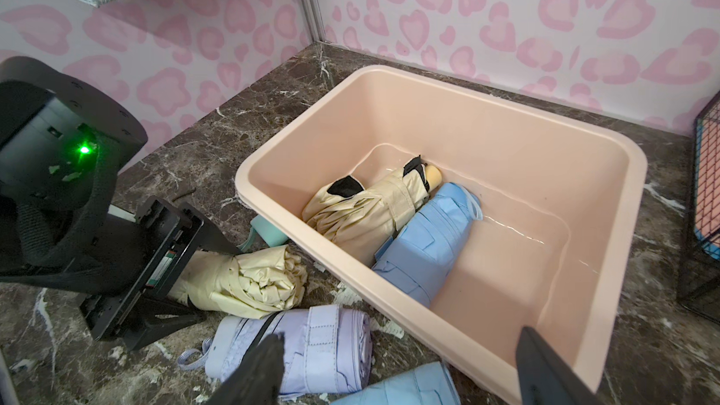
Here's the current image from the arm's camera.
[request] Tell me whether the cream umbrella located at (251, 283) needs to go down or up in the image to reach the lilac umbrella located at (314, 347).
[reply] down
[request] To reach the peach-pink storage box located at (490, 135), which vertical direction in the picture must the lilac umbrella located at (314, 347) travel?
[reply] up
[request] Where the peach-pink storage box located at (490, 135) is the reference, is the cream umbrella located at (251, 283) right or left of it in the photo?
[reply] left
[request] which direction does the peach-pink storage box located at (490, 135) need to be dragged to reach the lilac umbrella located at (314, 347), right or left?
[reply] left
